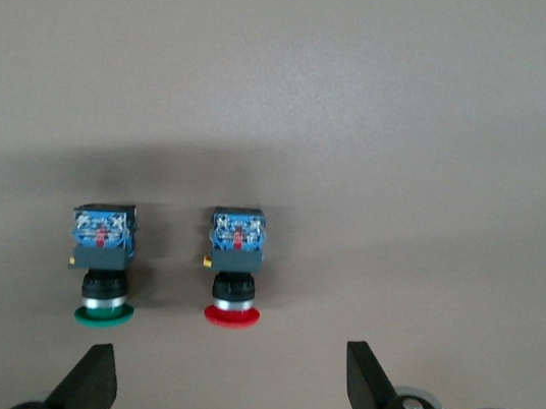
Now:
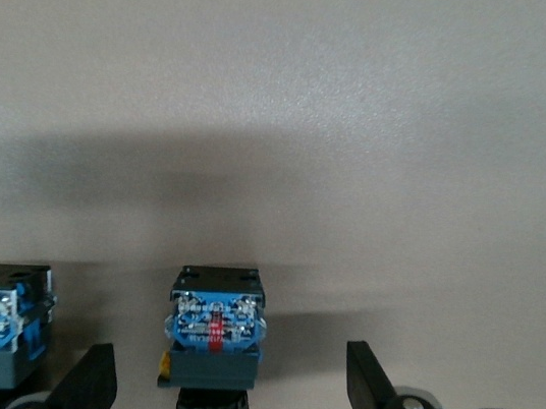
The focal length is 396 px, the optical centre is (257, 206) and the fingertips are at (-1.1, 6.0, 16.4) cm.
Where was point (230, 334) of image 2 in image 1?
[246, 239]
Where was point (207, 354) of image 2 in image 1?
[232, 251]
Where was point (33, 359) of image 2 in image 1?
[129, 257]
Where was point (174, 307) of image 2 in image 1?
[214, 223]
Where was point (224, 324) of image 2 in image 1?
[243, 233]
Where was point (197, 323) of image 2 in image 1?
[227, 232]
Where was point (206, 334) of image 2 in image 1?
[232, 239]
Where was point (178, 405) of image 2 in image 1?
[215, 282]
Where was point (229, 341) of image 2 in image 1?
[245, 243]
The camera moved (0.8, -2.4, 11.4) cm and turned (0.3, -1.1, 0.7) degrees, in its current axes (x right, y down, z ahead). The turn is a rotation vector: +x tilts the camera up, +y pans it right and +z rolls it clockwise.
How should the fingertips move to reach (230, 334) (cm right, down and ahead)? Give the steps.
Same point in image 1: (246, 239)
Lens distortion: small
Without the rotation = (246, 239) rotated by (-0.3, 1.1, -0.7) degrees = (254, 241)
Shift in y = 241 − 334 = -93 px
Pixels from centre = 241 − 206 = 35 px
Depth = (focal length × move down − pixels from centre × move ahead) ÷ shift = (396 × (-2.4) − 35 × 11.4) ÷ (-93) = (-950.4 − 399) ÷ (-93) = -1349.4 ÷ (-93) = 14.5 cm
Right of the camera = (x − centre x) × depth ÷ focal length = (230 − 257) × 14.5 ÷ 396 = -1.0 cm
Down from the camera = (y − centre y) × depth ÷ focal length = (334 − 206) × 14.5 ÷ 396 = 4.7 cm
From the fingertips = (right, down, depth) − fingertips = (-1.0, 4.7, 14.5) − (-1.1, 6.0, 16.4) = (0.1, -1.3, -1.9) cm
Would closing now pinch that exact spot? maybe
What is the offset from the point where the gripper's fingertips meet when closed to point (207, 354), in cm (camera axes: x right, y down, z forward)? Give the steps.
Same point in image 1: (232, 251)
Lens distortion: small
Without the rotation = (232, 251) rotated by (-0.3, 1.1, -0.7) degrees = (240, 253)
Shift in y = 253 − 354 = -101 px
Pixels from centre = 253 − 206 = 47 px
Depth = (focal length × move down − pixels from centre × move ahead) ÷ shift = (396 × (-2.4) − 47 × 11.4) ÷ (-101) = (-950.4 − 535.8) ÷ (-101) = -1486.2 ÷ (-101) = 14.7 cm
Right of the camera = (x − centre x) × depth ÷ focal length = (207 − 257) × 14.7 ÷ 396 = -1.9 cm
Down from the camera = (y − centre y) × depth ÷ focal length = (354 − 206) × 14.7 ÷ 396 = 5.5 cm
From the fingertips = (right, down, depth) − fingertips = (-1.9, 5.5, 14.7) − (-1.1, 6.0, 16.4) = (-0.8, -0.5, -1.7) cm
Would closing now pinch that exact spot? yes
